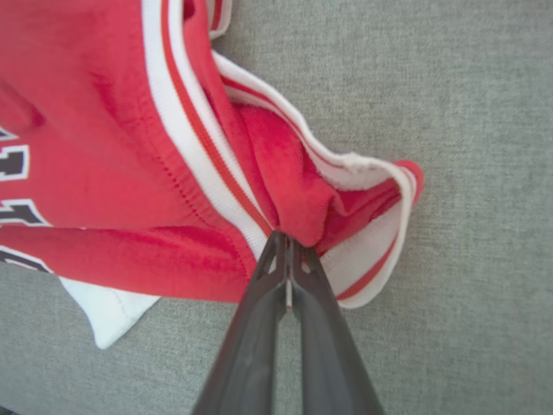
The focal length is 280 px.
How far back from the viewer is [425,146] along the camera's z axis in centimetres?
9.0

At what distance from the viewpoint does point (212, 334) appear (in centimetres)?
10.7

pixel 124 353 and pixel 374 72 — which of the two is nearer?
pixel 374 72

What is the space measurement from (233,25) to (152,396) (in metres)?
0.154

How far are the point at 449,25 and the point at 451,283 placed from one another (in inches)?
3.48

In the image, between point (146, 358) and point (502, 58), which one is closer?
point (502, 58)

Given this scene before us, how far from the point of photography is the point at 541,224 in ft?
0.259

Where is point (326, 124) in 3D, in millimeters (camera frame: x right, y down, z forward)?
(18, -30, 99)

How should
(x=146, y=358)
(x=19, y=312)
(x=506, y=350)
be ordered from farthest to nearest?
(x=19, y=312), (x=146, y=358), (x=506, y=350)

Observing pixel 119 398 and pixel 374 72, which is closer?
pixel 374 72

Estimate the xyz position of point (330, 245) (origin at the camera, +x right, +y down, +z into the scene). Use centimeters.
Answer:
(1.8, 1.2, 9.2)

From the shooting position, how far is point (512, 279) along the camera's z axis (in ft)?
0.264

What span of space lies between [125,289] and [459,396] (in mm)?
124

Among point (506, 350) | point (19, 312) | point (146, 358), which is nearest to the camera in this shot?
point (506, 350)

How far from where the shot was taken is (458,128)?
0.088 m

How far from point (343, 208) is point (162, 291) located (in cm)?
7.3

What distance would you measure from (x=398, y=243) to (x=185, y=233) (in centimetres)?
7.3

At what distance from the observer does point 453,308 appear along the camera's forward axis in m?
0.085

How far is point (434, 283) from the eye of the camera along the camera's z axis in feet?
0.285

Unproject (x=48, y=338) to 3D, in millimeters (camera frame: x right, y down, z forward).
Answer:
(-104, 60, 133)

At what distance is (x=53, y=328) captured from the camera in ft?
0.431

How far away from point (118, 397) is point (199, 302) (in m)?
0.061

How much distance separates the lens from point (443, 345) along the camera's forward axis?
8.6 cm
